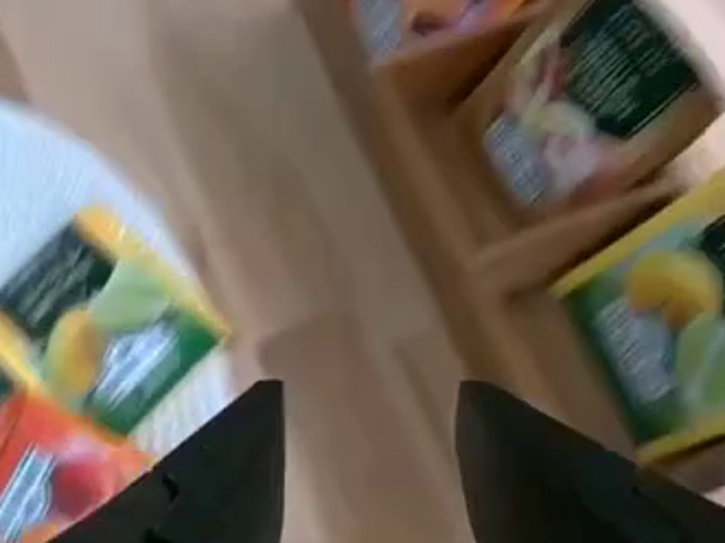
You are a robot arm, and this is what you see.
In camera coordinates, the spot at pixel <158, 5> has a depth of 31.3 cm.
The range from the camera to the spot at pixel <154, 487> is 6.8 cm.
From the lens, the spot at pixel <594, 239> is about 23.4 cm away.
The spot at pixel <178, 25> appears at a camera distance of 30.8 cm.
